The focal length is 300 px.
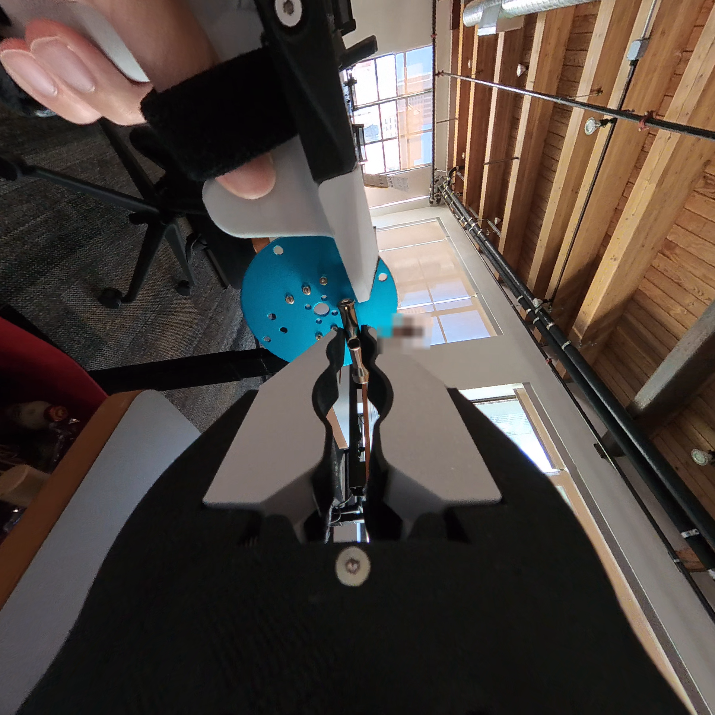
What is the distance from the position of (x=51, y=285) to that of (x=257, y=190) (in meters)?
1.154

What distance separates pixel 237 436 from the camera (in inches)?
3.13

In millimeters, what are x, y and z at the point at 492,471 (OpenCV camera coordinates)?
(31, 27, 70)

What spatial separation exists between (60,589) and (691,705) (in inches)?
157.15

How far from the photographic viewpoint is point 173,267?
4.563ft

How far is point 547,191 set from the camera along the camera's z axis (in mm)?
4268

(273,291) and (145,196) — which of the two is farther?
(145,196)

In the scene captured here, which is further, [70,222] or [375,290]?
[70,222]

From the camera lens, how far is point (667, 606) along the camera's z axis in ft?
8.056

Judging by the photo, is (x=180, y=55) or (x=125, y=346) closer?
(x=180, y=55)

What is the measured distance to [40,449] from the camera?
64.7 cm

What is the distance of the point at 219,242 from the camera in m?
0.936

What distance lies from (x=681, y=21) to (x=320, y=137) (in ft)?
12.906

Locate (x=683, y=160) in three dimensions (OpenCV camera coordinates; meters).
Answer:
(2.398, -1.448, 2.206)

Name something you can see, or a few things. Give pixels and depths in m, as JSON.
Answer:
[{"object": "small silver socket driver", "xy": [353, 340], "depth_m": 0.146}, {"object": "plate", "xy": [294, 301], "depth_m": 0.147}]

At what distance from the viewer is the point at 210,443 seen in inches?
3.04

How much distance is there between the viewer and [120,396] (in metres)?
0.273

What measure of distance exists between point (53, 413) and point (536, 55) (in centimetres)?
544.3
